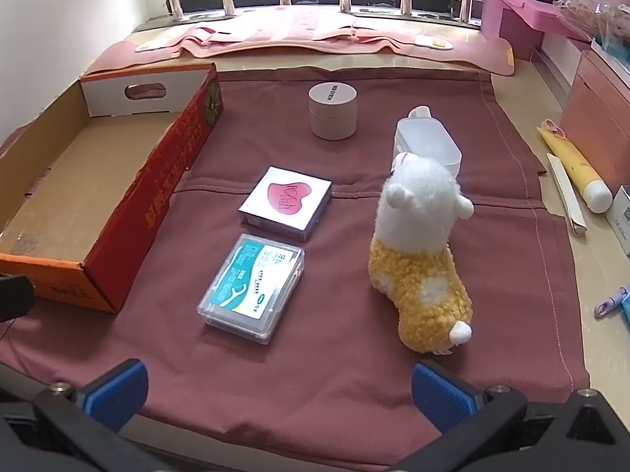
1. Does the width of the floss case at x=252, y=288 exceed 0.1 metres? Write 1 for yes and 0 for no.
0
2. Roughly how far is the red cloth at x=363, y=391 from the floss case at x=252, y=288 in the actual scene?
Roughly 0.115 metres in a straight line.
3. Which is closer to the camera if you compare the floss case at x=252, y=288 and the toy sheep at x=420, y=255?
Pretty sure it's the toy sheep.
